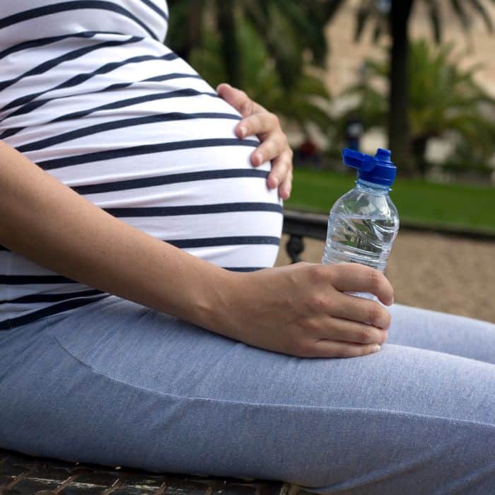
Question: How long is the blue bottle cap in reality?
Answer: ~43 mm

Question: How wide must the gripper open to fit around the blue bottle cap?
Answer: ~27 mm

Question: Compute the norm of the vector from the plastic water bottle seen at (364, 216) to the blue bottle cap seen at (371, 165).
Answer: ~92 mm

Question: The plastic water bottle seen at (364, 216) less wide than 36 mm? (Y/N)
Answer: N

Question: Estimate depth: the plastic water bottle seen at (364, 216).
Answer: ~956 mm

